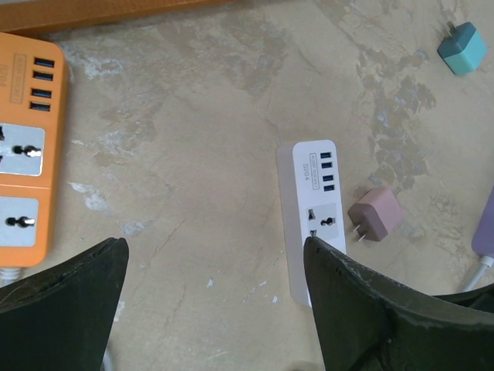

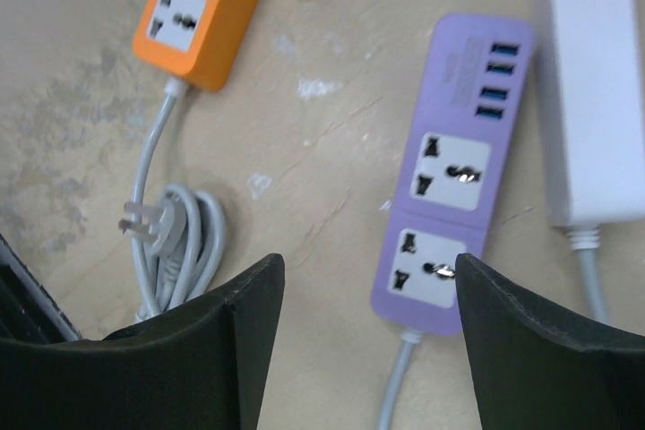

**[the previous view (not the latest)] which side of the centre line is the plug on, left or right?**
right

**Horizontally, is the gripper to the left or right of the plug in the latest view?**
right

